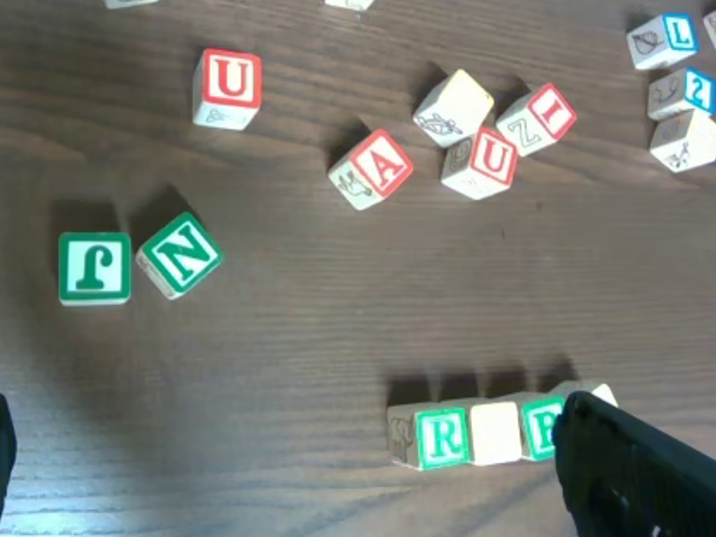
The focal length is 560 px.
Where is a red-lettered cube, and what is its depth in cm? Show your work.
Position in the image: (228, 86)
Opposite edges: (227, 52), (227, 128)
Apparent span = 128 - 52 = 76 px
True span ≈ 3.9 cm
Depth = focal length * true span / apparent span = 560 * 3.9 / 76 = 28.7 cm
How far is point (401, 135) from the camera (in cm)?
35.2
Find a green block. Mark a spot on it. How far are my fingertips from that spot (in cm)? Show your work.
Where the fingertips would meet: pixel (273, 425), depth ≈ 9.5 cm
Green block: pixel (181, 253), depth ≈ 26.2 cm
Forward = object depth - fingertip depth = 26.2 - 9.5 = 16.7 cm
Right of the fingertips ≈ -4.5 cm
Down from the fingertips ≈ -2.2 cm
Distance = sqrt(forward^2 + right^2 + down^2) = sqrt(16.7^2 + (-4.5)^2 + (-2.2)^2) = 17.4 cm
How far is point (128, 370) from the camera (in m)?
0.272
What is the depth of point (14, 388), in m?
0.255
